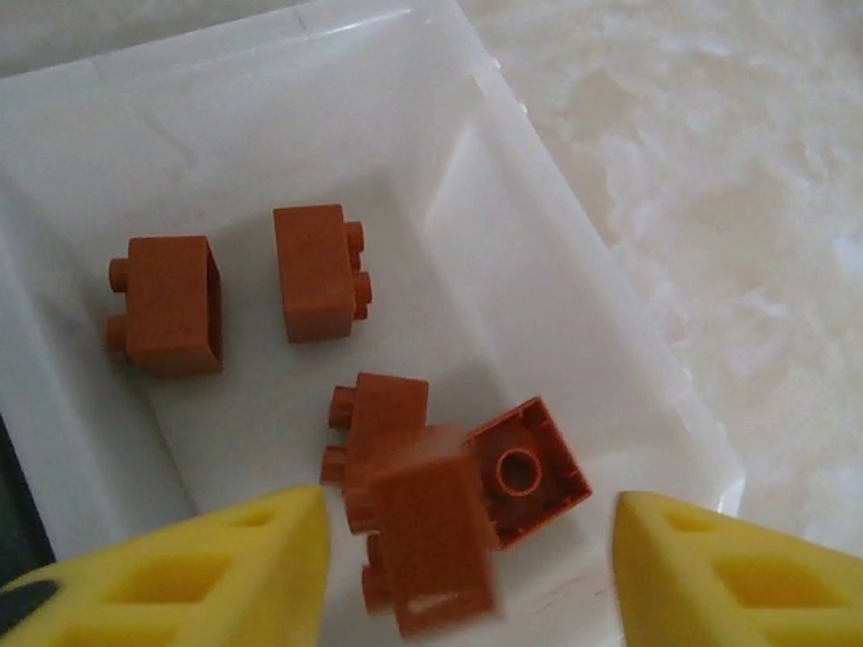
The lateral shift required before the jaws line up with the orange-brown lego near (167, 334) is 7.7 centimetres left.
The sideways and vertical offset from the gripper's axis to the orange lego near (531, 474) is 1.7 centimetres right and 5.3 centimetres down.
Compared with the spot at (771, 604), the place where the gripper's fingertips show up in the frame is higher.
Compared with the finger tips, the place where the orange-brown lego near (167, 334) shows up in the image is higher.
